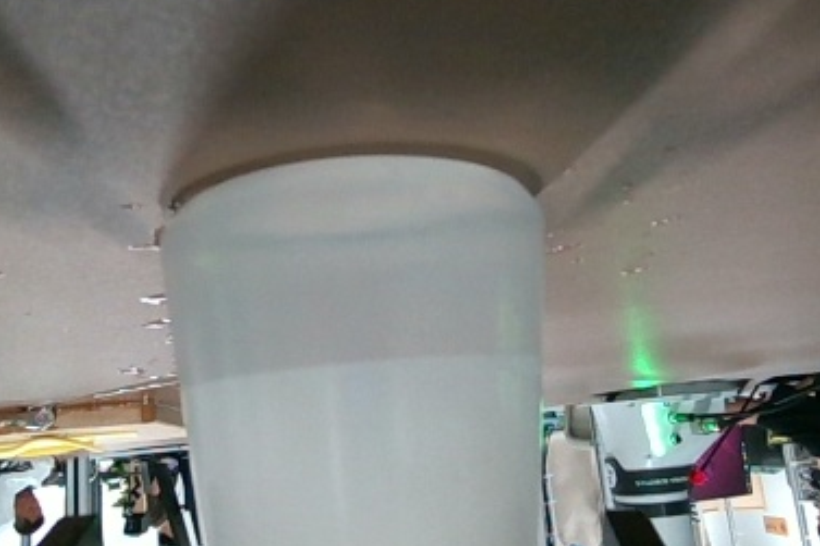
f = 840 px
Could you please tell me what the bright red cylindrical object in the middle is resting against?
The cylindrical object in the middle is actually whitish and translucent rather than bright red, and it is against a greyish-brown surface.
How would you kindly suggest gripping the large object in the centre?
Gently around its sides, keeping it steady.
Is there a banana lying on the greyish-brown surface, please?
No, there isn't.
